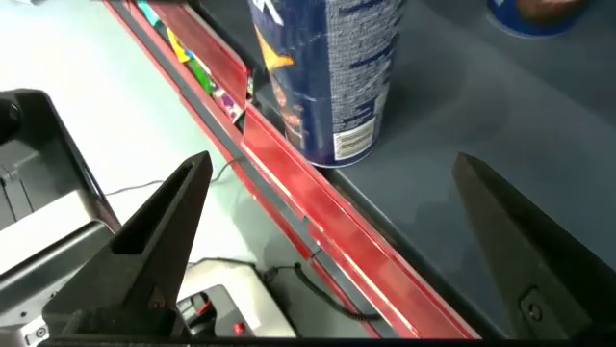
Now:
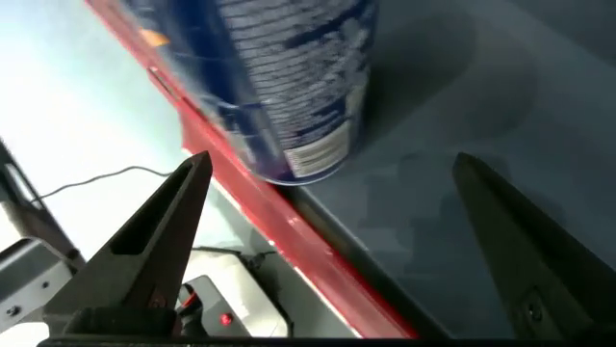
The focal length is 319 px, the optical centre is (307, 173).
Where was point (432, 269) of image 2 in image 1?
[432, 230]
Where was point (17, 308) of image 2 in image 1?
hidden
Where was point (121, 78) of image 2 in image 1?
[154, 99]
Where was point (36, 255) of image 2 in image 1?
[100, 236]
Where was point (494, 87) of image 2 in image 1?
[480, 106]
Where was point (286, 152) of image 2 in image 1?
[334, 135]
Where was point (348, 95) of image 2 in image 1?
[376, 99]
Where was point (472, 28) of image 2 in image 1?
[464, 65]
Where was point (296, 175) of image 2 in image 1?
[336, 158]
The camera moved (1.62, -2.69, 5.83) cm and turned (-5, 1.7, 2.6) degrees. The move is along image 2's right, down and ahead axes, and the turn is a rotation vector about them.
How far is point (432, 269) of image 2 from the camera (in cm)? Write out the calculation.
In image 1: (432, 230)
Lens distortion: small
With the camera's turn undone = (432, 230) rotated by (5, -1.7, -2.6) degrees = (422, 196)
Parallax in y = 196 - 269 = -73 px
Pixels from centre = 196 - 173 = 23 px
Depth = (focal length · move down - pixels from centre · move ahead) / parallax = (319 · (-2.69) - 23 · 5.83) / (-73) = (-858.11 - 134.09) / (-73) = -992.2 / (-73) = 13.6 cm
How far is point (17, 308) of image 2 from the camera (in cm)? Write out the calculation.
In image 1: hidden, so can't triangulate
Estimated depth ≈ 31.1 cm
